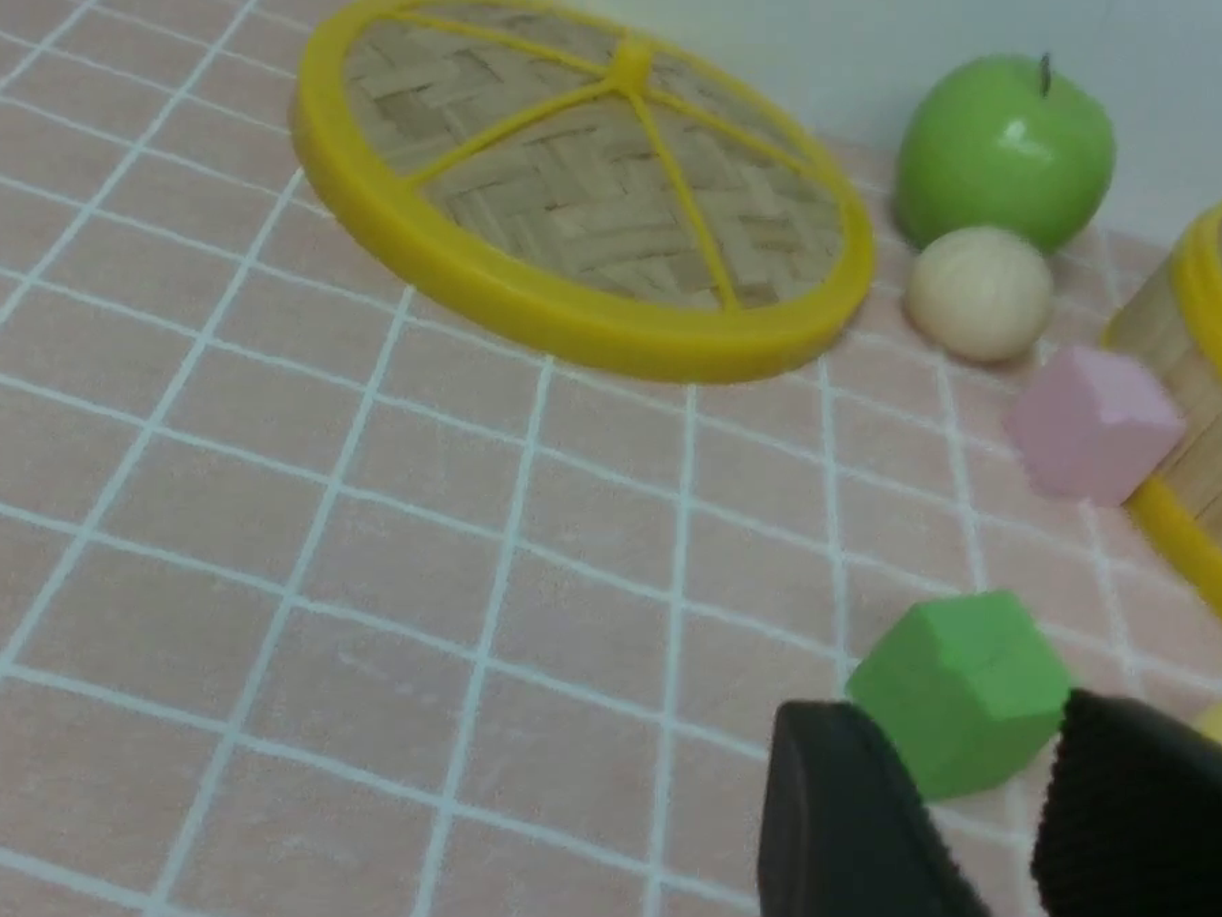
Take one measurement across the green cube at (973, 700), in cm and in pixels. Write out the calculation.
Physical span: about 4.6 cm
Edges: (907, 612), (1023, 768)
Span in the image = sqrt((1023 - 907)^2 + (768 - 612)^2) = 194 px
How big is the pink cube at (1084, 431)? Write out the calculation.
Physical span: about 5.2 cm
Edges: (1036, 484), (1143, 368)
Span in the image = sqrt((1143 - 1036)^2 + (484 - 368)^2) = 158 px
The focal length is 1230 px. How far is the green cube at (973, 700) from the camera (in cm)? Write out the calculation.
Distance from the camera = focal length * physical span / span in the image = 1230 * 4.6 / 194 = 29.2 cm
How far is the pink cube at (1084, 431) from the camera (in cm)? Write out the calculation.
Distance from the camera = focal length * physical span / span in the image = 1230 * 5.2 / 158 = 40.5 cm
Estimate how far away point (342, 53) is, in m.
0.401
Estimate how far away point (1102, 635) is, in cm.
36.3
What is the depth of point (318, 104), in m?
0.381
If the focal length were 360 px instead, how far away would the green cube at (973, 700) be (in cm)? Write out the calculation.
Distance from the camera = focal length * physical span / span in the image = 360 * 4.6 / 194 = 8.5 cm
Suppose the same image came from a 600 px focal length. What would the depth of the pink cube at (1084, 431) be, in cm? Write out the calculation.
Distance from the camera = focal length * physical span / span in the image = 600 * 5.2 / 158 = 19.7 cm
